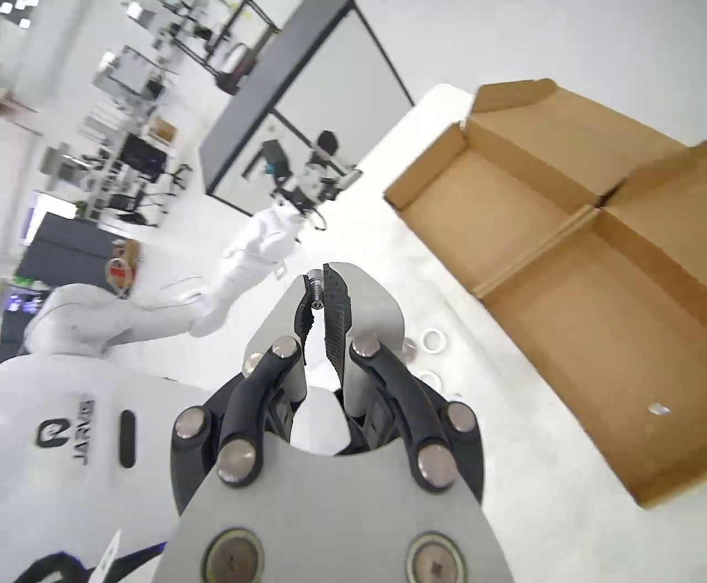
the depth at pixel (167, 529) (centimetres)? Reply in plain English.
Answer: 28.6 cm from the camera.
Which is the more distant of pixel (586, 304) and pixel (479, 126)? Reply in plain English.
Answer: The more distant is pixel (479, 126).
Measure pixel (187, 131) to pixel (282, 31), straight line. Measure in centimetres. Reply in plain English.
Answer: ~331.4 cm
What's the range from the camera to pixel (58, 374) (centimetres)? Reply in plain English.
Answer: That's 31.0 cm.
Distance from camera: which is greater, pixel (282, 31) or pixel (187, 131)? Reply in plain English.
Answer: Pixel (187, 131) sits farther back.
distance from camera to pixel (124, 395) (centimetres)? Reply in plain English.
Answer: It's about 34.4 cm away.
